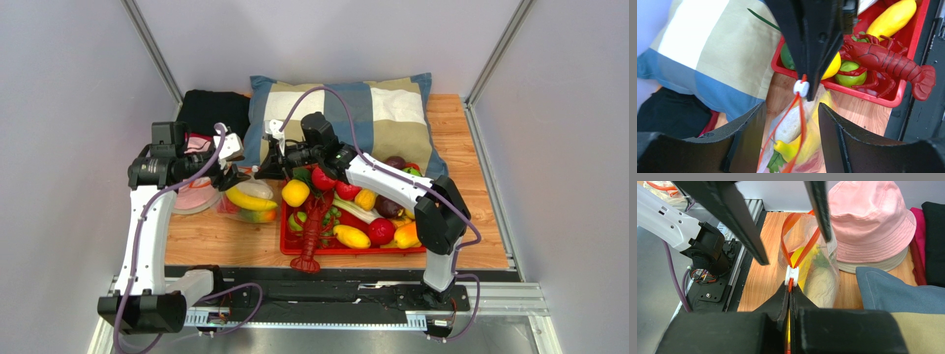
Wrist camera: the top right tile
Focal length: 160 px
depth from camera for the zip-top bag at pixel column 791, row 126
The depth is 16cm.
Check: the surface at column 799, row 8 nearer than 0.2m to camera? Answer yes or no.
yes
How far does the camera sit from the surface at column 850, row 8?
The camera is 13cm from the surface at column 850, row 8.
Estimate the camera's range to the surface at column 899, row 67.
Somewhere near 30cm.
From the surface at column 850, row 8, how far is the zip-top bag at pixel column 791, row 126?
Around 12cm, point to point.
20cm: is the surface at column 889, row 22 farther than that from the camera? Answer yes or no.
yes
